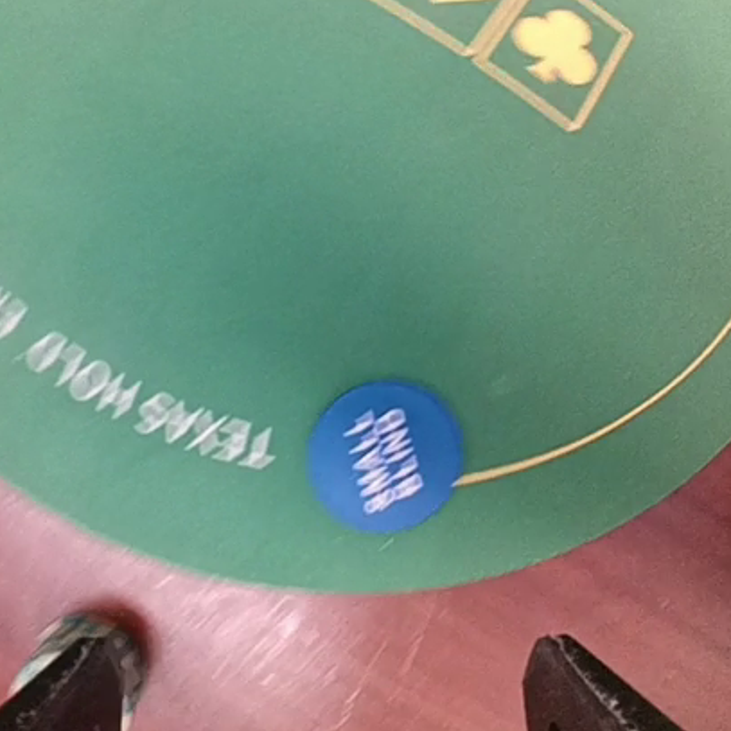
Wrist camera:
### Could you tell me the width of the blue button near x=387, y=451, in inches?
Around 1.9 inches across.

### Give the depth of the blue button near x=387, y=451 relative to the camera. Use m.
Its depth is about 0.189 metres.

